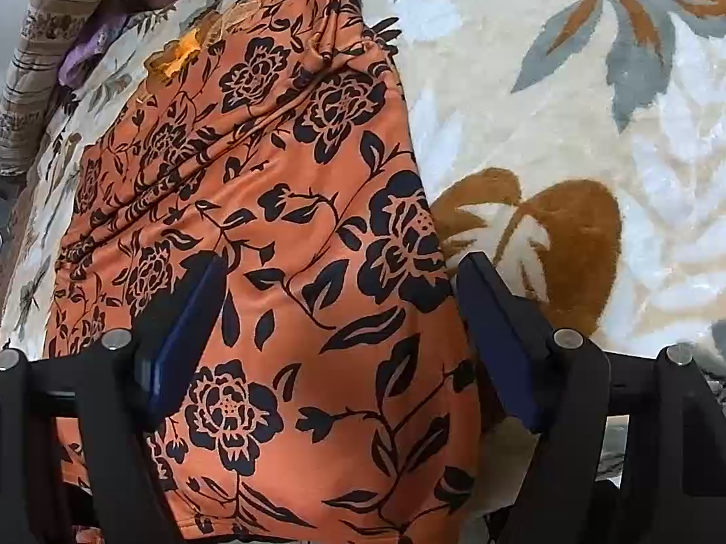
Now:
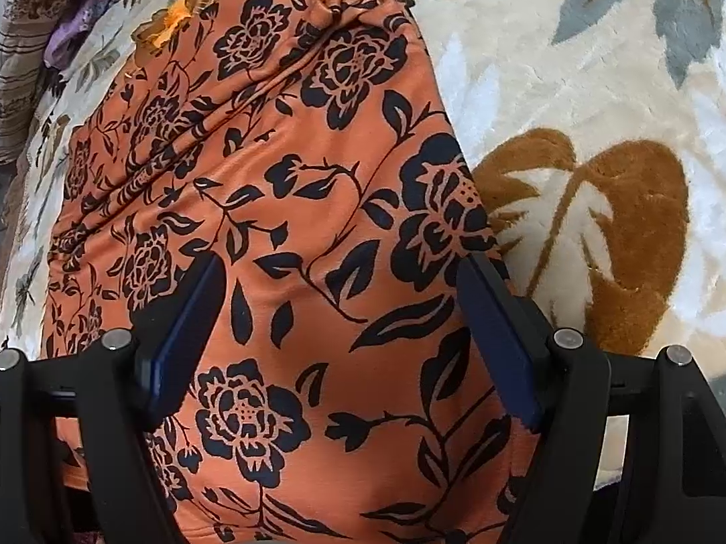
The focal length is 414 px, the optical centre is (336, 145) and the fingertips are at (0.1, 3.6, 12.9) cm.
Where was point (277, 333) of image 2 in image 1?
[259, 337]
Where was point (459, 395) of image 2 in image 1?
[408, 394]
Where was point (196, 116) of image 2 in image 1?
[201, 145]
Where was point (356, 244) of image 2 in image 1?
[329, 262]
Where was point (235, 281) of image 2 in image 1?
[227, 291]
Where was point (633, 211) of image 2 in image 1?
[568, 242]
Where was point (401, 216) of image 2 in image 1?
[368, 239]
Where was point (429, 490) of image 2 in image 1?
[380, 479]
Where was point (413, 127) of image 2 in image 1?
[383, 164]
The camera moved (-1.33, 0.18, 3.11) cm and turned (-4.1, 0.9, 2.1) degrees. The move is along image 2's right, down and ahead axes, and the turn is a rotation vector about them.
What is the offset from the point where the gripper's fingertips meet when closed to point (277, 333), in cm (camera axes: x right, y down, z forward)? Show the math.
Match in image 1: (259, 337)
Lens distortion: too large to triangulate
Estimated depth ≈ 18.1 cm
Right of the camera ≈ -2.8 cm
Down from the camera ≈ 8.9 cm
Offset = (right, down, depth) - fingertips = (-2.8, 8.9, 18.1) - (0.1, 3.6, 12.9) = (-2.9, 5.3, 5.2) cm
Between the fingers? no
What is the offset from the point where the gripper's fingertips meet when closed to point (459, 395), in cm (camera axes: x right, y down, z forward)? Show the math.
Match in image 1: (408, 394)
Lens distortion: too large to triangulate
Estimated depth ≈ 12.3 cm
Right of the camera ≈ 4.4 cm
Down from the camera ≈ 8.9 cm
Offset = (right, down, depth) - fingertips = (4.4, 8.9, 12.3) - (0.1, 3.6, 12.9) = (4.3, 5.3, -0.6) cm
Between the fingers? no
